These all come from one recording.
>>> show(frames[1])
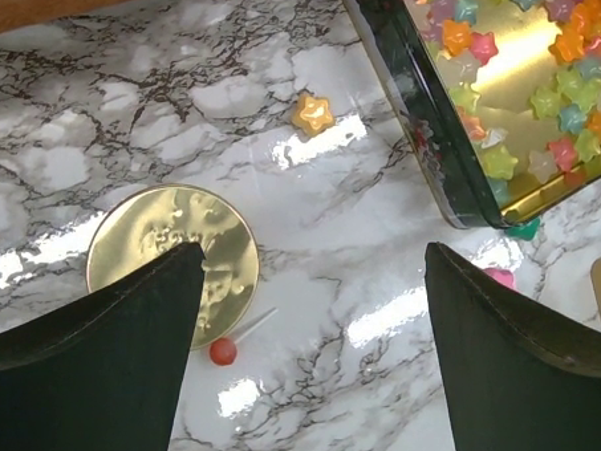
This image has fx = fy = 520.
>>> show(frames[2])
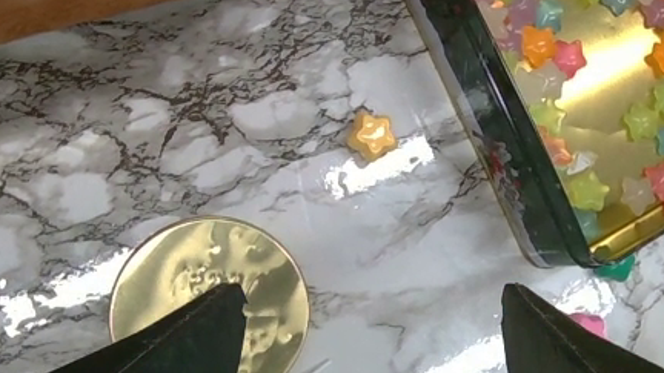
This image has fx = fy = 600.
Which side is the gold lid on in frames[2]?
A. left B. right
A
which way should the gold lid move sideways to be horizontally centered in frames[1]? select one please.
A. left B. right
B
